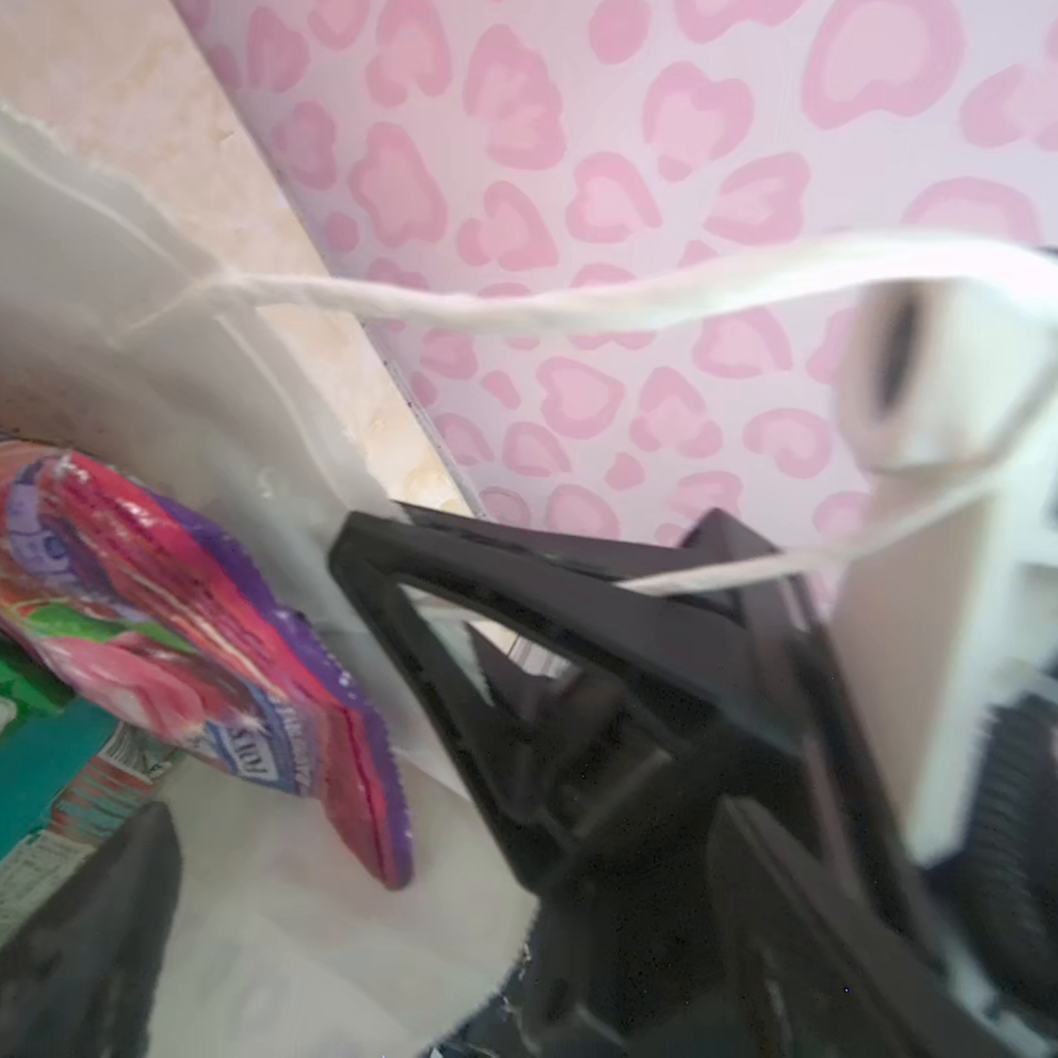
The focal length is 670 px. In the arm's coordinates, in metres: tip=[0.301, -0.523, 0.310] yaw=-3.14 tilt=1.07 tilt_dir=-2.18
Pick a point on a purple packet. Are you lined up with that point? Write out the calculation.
Purple packet: at (173, 604)
Going straight down, the gripper lands at: (17, 772)
Error right in the picture ≈ -0.013 m (measured in the arm's xy plane; from this camera angle, the point appears right of the landing spot)
Error up in the picture ≈ 0.036 m
Picture right, in the arm's axes = (cos(yaw), sin(yaw)) = (cos(-3.14), sin(-3.14)) = (-1.000, -0.002)
Picture up, in the arm's axes = (-sin(yaw), cos(yaw)) = (0.002, -1.000)
Move = error right * picture right + error up * picture up = -0.013 * (-1.000, -0.002) + 0.036 * (0.002, -1.000) = (0.013, -0.036) m
Goal = tip + move = (0.301, -0.523) + (0.013, -0.036) = (0.314, -0.559) m
Distance to move = sqrt(0.013^2 + (-0.036)^2) = 0.038 m
Lined up (within 0.02 m)? 0.038 >= 0.02, so no
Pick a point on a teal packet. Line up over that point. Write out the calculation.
Teal packet: at (67, 781)
Going straight down, the gripper lands at: (17, 772)
Error right in the picture ≈ 0.017 m
Error up in the picture ≈ -0.003 m
Picture right, in the arm's axes = (cos(yaw), sin(yaw)) = (cos(-3.14), sin(-3.14)) = (-1.000, -0.002)
Picture up, in the arm's axes = (-sin(yaw), cos(yaw)) = (0.002, -1.000)
Move = error right * picture right + error up * picture up = 0.017 * (-1.000, -0.002) + (-0.003) * (0.002, -1.000) = (-0.017, 0.003) m
Goal = tip + move = (0.301, -0.523) + (-0.017, 0.003) = (0.284, -0.520) m
Distance to move = sqrt((-0.017)^2 + 0.003^2) = 0.017 m
Lined up before moving (within 0.02 m)? 0.017 < 0.02, so yes
